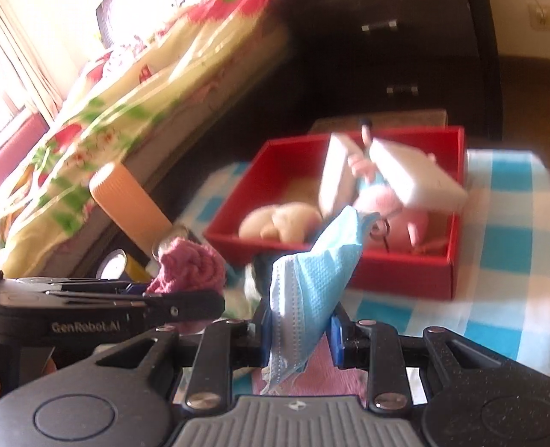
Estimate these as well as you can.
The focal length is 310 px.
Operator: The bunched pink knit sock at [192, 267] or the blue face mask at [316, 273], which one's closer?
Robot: The blue face mask.
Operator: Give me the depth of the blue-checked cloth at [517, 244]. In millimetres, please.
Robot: 250 millimetres.
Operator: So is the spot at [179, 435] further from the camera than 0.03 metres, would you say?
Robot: Yes.
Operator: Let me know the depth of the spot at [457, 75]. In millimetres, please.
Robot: 609 millimetres.
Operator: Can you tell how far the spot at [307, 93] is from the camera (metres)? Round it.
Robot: 0.87 metres.
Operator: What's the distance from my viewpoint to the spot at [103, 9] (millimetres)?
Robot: 1427 millimetres.
